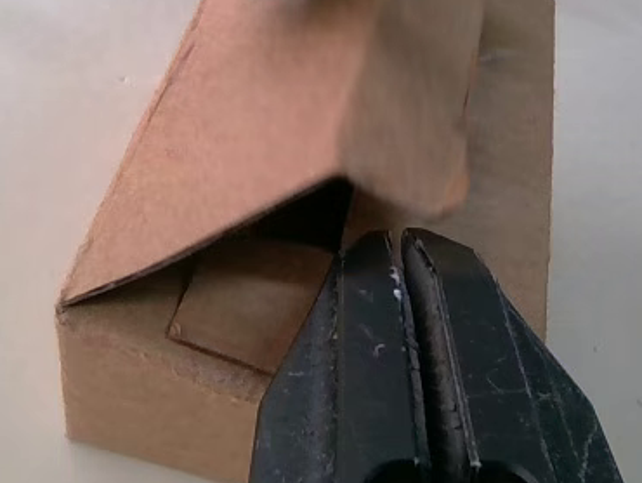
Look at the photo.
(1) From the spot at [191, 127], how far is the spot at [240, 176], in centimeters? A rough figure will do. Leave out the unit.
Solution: 2
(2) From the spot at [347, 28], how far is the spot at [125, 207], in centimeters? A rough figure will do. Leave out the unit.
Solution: 4
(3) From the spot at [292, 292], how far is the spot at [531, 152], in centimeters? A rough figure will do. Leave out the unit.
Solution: 6
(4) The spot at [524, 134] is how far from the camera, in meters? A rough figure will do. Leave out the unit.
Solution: 0.13
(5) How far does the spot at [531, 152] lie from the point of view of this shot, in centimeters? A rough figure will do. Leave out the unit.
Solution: 13
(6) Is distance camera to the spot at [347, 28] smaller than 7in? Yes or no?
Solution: Yes.
